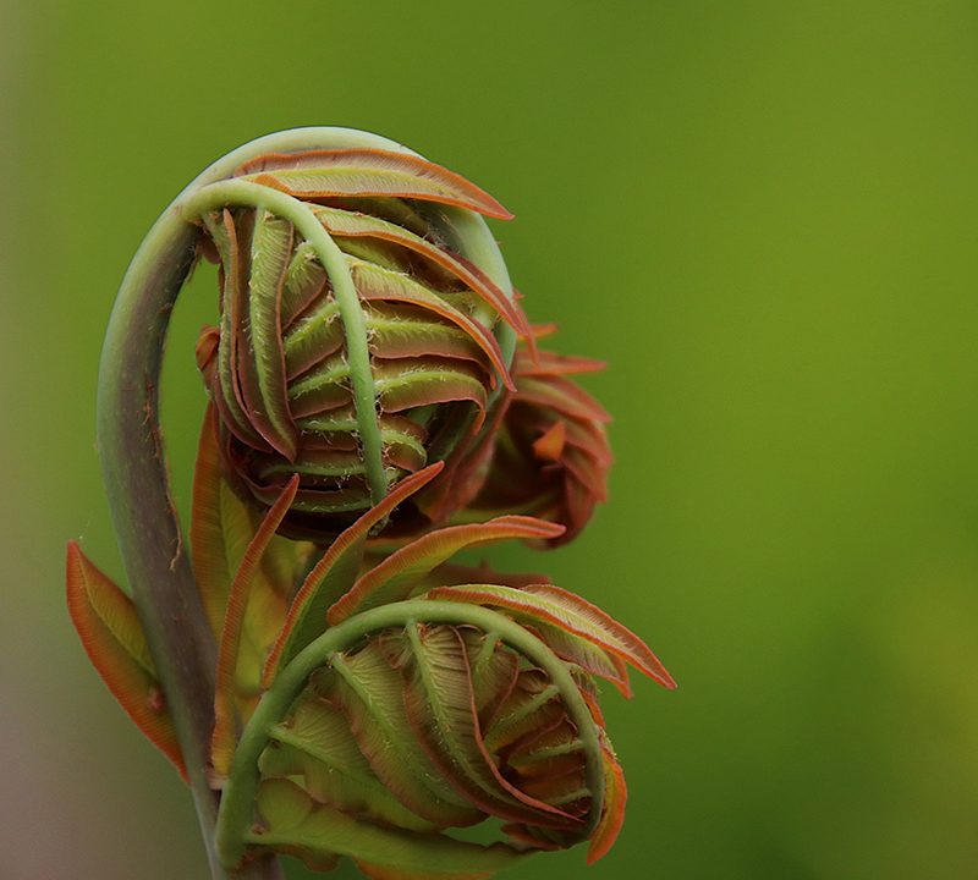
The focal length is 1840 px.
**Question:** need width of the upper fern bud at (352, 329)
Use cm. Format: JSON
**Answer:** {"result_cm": 2.0}

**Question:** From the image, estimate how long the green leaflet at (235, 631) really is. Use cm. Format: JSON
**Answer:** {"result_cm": 2.0}

